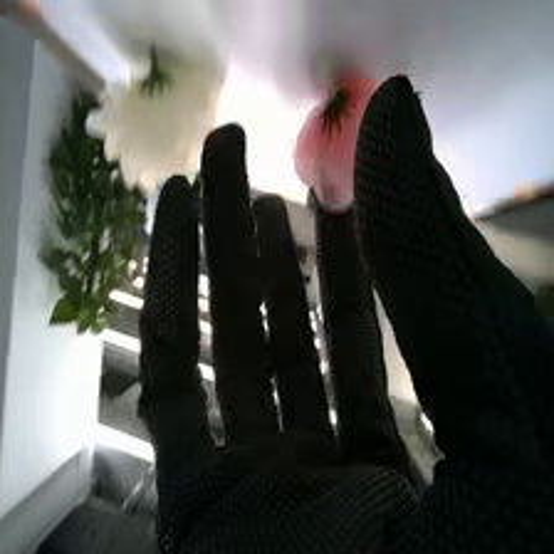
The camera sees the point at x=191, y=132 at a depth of 6.1 inches.
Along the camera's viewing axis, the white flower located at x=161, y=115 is 6.0 inches out.
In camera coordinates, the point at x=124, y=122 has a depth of 6.0 inches.
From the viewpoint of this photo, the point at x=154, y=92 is 6.1 inches away.
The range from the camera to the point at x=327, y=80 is 5.8 inches.
